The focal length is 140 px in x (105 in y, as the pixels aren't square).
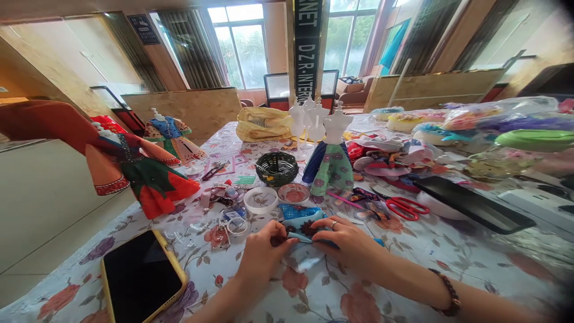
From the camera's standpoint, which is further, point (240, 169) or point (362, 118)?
point (362, 118)

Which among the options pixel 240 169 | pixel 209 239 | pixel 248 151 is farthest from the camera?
pixel 248 151

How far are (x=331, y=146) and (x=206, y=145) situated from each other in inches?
25.37

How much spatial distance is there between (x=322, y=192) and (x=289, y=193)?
3.37 inches

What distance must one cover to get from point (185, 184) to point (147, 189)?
3.08 inches

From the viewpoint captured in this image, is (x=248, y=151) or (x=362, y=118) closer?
(x=248, y=151)

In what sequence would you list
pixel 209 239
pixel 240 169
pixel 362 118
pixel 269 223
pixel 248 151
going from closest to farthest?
pixel 269 223
pixel 209 239
pixel 240 169
pixel 248 151
pixel 362 118

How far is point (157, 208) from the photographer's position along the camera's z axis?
32.6 centimetres

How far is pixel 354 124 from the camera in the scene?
2.870 feet

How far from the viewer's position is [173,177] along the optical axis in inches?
13.52

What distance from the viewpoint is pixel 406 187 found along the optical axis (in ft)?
1.237

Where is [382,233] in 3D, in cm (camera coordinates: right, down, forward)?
(19.2, 17.5, 27.2)

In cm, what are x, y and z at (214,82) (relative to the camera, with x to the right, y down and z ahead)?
(-100.9, -162.9, 215.7)

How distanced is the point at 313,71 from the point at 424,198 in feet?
7.729

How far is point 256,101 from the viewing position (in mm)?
3818

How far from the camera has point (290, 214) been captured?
1.023 ft

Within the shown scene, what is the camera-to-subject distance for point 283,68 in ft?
10.740

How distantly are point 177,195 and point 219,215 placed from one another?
141 mm

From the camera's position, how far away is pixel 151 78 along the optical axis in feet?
6.649

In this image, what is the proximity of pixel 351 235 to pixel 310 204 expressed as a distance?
147 mm

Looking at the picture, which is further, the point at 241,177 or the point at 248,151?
the point at 248,151

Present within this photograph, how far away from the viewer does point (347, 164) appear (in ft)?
1.051

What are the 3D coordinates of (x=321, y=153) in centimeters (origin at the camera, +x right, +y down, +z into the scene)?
(9.6, -3.2, 34.0)
